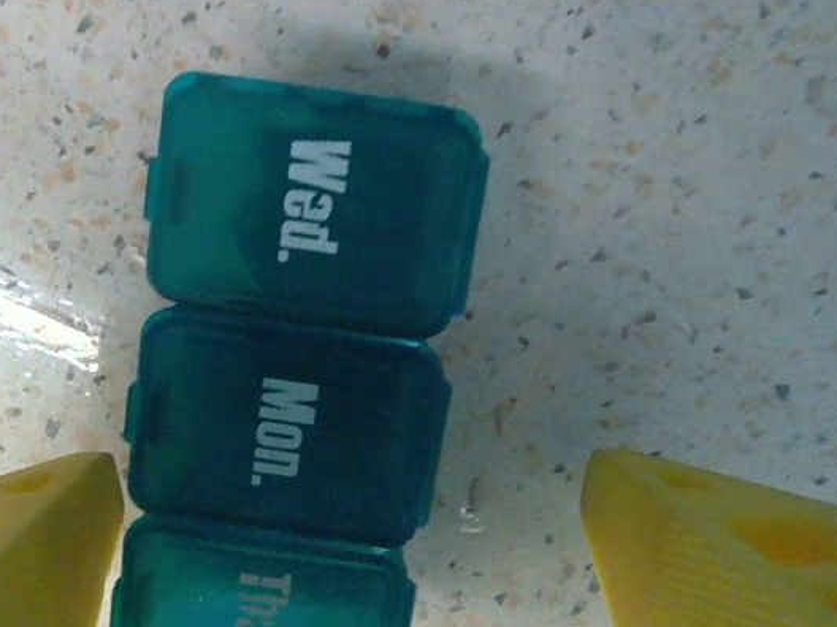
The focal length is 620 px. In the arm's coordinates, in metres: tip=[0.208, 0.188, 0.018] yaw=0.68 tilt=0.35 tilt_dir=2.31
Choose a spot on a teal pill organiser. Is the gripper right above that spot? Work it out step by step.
Teal pill organiser: at (294, 344)
Going straight down, the gripper lands at: (350, 483)
Offset right in the picture ≈ -0.006 m
Offset up in the picture ≈ 0.024 m
Picture right, in the arm's axes = (cos(yaw), sin(yaw)) = (cos(0.68), sin(0.68)) = (0.778, 0.629)
Picture up, in the arm's axes = (-sin(yaw), cos(yaw)) = (-0.629, 0.778)
Move = offset right × picture right + offset up × picture up = -0.006 × (0.778, 0.629) + 0.024 × (-0.629, 0.778) = (-0.020, 0.015) m
Goal = tip + move = (0.208, 0.188) + (-0.020, 0.015) = (0.188, 0.203) m
Length of the move = √((-0.020)² + 0.015²) = 0.025 m
Lined up (within 0.02 m)? 0.025 ≥ 0.02, so no
